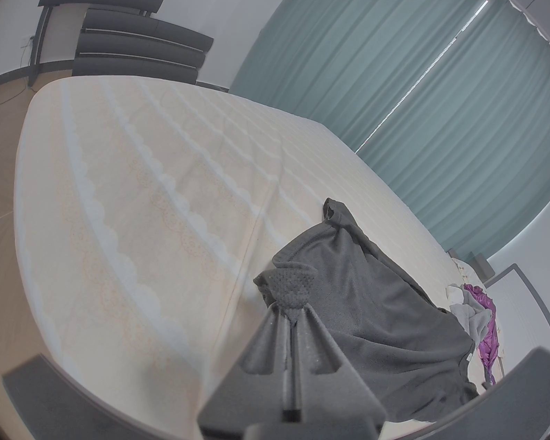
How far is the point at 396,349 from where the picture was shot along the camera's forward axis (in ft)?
0.50

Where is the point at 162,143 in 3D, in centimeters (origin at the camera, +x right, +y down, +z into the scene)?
(-15.1, -9.8, 20.6)

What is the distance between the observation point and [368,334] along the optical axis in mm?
164

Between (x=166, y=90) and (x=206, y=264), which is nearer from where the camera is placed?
(x=206, y=264)

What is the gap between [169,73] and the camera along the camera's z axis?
1.23 meters

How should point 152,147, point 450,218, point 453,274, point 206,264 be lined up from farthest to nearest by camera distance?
point 450,218 → point 453,274 → point 152,147 → point 206,264

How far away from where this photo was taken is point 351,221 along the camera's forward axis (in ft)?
1.00

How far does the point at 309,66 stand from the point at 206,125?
1.66 meters

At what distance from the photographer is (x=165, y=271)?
0.13 meters

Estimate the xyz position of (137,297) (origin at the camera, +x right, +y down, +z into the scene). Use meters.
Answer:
(-0.098, 0.055, 0.105)

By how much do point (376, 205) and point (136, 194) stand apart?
2.074 ft

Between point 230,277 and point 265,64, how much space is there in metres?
2.15

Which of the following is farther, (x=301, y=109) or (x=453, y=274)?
(x=301, y=109)

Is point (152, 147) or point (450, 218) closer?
point (152, 147)

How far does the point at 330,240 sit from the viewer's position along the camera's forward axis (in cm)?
25.8

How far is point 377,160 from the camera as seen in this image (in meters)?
1.35

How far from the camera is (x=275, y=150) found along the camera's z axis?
37.4 cm

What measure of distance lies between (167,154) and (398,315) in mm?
388

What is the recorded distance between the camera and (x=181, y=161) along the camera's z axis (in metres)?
0.21

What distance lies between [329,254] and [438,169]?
5.236 ft

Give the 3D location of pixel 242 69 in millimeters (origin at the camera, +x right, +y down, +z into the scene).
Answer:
(-412, -1710, 1657)

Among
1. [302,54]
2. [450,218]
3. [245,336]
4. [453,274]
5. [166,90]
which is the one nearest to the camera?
[245,336]

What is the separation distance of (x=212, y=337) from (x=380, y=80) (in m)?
1.79
